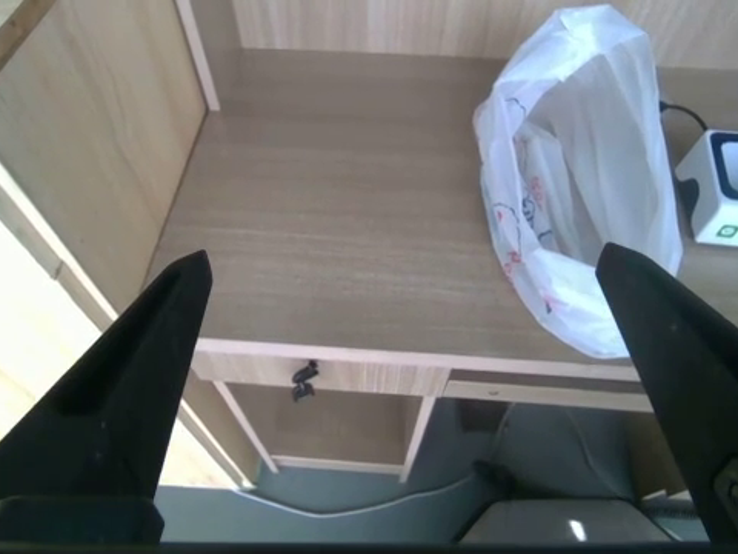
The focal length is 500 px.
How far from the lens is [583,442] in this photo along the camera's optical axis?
1144 millimetres

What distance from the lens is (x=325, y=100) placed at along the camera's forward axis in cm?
69.0

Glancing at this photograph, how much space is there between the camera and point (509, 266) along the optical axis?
512 mm

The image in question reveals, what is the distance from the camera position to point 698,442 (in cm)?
9.5

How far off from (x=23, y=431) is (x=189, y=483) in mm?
1009

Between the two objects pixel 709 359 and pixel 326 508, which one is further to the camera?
pixel 326 508

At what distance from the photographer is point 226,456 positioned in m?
0.862

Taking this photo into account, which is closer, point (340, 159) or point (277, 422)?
point (340, 159)

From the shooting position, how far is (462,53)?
0.744 meters

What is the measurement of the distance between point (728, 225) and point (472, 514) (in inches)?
29.95

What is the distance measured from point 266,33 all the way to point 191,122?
20.4 cm

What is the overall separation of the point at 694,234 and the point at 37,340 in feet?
2.219

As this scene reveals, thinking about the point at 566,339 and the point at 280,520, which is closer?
the point at 566,339

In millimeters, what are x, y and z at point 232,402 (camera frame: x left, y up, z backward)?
(195, -180, -725)

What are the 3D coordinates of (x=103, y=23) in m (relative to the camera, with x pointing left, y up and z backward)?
(0.217, 0.207, -0.419)

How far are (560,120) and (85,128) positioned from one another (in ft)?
1.638

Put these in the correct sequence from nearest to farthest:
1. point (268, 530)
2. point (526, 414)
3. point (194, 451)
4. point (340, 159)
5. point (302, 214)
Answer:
point (302, 214) → point (340, 159) → point (194, 451) → point (268, 530) → point (526, 414)

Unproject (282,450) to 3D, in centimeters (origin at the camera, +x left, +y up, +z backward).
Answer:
(17.4, -34.4, -100.9)

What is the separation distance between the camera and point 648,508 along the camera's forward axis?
42.08 inches

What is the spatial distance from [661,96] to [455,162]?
322 mm

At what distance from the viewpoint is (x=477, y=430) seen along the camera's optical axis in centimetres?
115.4

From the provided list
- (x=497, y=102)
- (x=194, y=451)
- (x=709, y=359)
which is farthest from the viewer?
(x=194, y=451)

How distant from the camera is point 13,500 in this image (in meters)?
0.064
